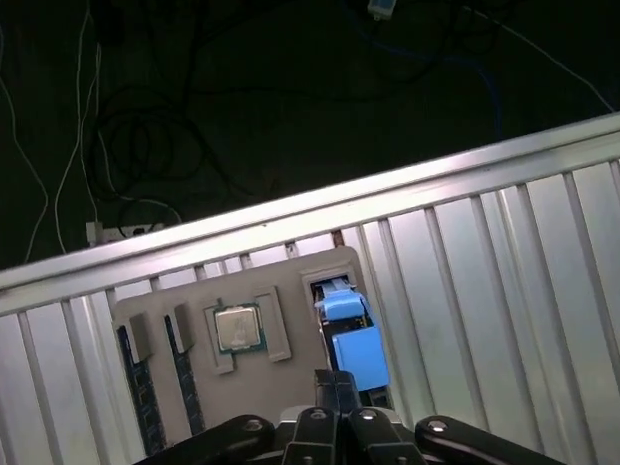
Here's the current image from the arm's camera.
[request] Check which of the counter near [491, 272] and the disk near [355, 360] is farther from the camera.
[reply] counter
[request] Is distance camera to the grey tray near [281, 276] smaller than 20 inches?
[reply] yes
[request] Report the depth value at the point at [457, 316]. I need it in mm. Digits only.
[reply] 328
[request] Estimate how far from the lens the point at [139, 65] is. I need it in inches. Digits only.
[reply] 46.4
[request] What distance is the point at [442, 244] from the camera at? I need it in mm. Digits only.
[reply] 330
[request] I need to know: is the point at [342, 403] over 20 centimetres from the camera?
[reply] no
